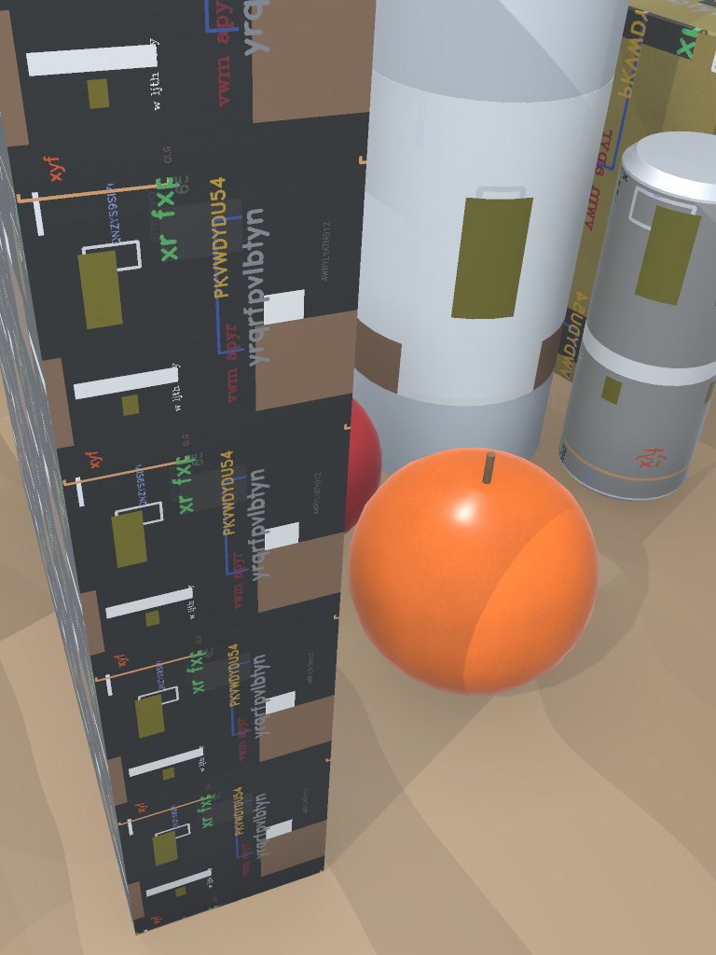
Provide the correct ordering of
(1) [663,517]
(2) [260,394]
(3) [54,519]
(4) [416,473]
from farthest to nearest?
(1) [663,517], (4) [416,473], (3) [54,519], (2) [260,394]

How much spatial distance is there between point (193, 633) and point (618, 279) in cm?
22.5

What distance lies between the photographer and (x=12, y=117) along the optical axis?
0.137 metres

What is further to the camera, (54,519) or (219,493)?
(54,519)

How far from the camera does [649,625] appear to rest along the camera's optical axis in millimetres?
370

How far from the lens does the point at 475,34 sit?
31.3 cm

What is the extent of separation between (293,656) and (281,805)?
55 millimetres

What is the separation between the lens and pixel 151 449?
0.179 metres

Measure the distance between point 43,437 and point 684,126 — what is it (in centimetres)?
28.9

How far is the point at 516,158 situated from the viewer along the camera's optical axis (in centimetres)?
33.7

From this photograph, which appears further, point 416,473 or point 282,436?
point 416,473

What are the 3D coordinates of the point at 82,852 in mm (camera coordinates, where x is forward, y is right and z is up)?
(291, -76, -104)

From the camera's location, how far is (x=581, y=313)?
46.4 cm

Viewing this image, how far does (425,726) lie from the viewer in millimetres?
331

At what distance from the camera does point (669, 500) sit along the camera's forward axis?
0.424m

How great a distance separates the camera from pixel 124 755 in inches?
8.92

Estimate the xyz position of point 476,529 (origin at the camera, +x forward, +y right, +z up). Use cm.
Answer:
(29.9, 3.4, -1.5)

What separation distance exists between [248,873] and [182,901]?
0.059 feet

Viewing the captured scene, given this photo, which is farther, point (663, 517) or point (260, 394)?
point (663, 517)

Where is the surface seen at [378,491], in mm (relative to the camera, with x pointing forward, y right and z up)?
(327, 7, -4)

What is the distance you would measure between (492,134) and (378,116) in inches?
1.60

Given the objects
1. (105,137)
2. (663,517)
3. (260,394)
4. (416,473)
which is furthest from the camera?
(663,517)

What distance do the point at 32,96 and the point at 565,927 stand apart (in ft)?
0.802
